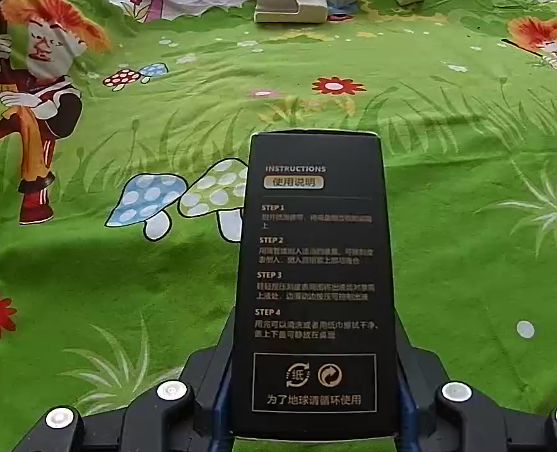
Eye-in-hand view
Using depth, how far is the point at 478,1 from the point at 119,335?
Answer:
About 56.4 cm
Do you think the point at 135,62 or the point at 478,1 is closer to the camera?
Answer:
The point at 135,62
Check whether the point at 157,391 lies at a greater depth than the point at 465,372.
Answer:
No
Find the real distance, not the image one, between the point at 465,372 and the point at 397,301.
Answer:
About 4.7 cm
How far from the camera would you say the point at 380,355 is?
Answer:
About 8.2 cm
